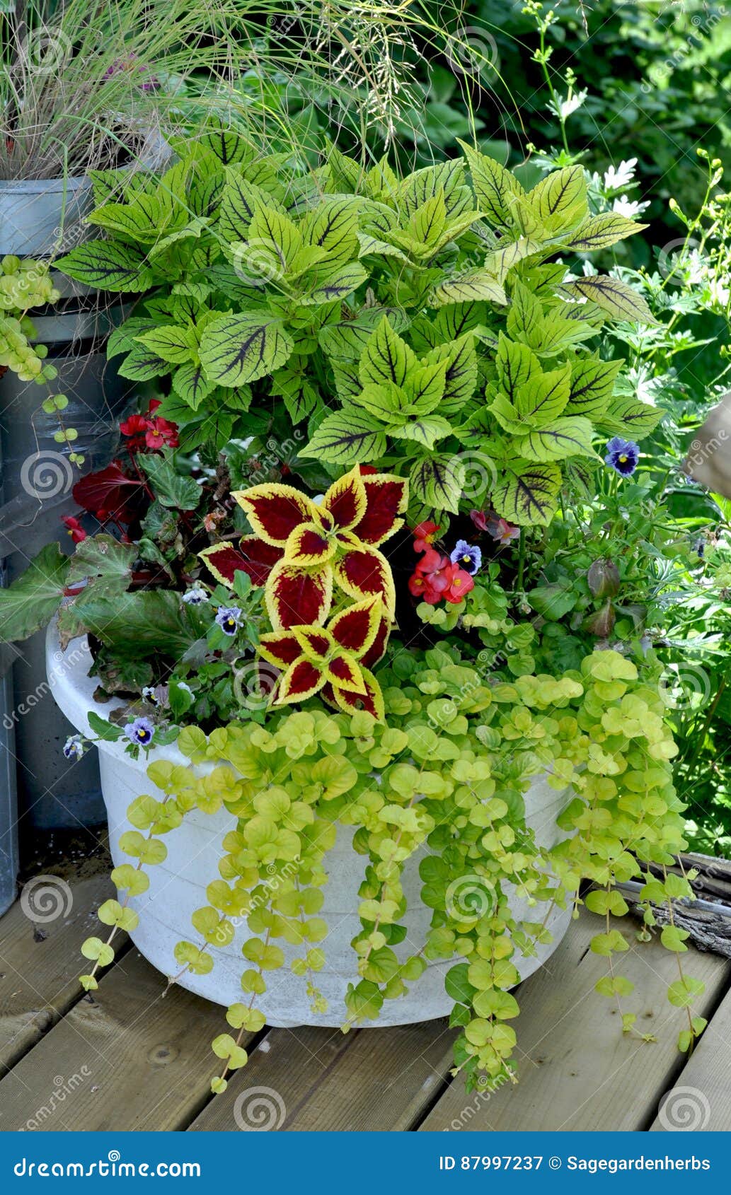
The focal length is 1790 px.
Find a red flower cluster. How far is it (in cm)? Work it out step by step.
Pixel: (436, 571)
Edges: (417, 527), (452, 604)
Apparent span = sqrt((452 - 417)^2 + (604 - 527)^2) = 85 px
Physical span: about 6.3 cm
Distance from the camera = focal length * physical span / apparent span = 1790 * 6.3 / 85 = 132.7 cm
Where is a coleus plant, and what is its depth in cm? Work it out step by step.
Pixel: (376, 315)
Edges: (79, 247), (658, 415)
Apparent span = sqrt((658 - 79)^2 + (415 - 247)^2) = 603 px
Physical span: about 45.8 cm
Distance from the camera = focal length * physical span / apparent span = 1790 * 45.8 / 603 = 136.0 cm
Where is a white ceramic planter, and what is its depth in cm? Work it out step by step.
Pixel: (337, 890)
Edges: (54, 694), (524, 976)
Apparent span = sqrt((524 - 54)^2 + (976 - 694)^2) = 548 px
Physical span: about 42.7 cm
Distance from the camera = focal length * physical span / apparent span = 1790 * 42.7 / 548 = 139.5 cm
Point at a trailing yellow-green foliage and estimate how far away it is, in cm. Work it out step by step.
Pixel: (436, 808)
Edges: (102, 908), (671, 794)
Apparent span = sqrt((671 - 102)^2 + (908 - 794)^2) = 580 px
Physical span: about 42.0 cm
Distance from the camera = focal length * physical span / apparent span = 1790 * 42.0 / 580 = 129.6 cm
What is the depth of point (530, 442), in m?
1.310
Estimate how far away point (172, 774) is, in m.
1.285
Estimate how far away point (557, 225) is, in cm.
137.3
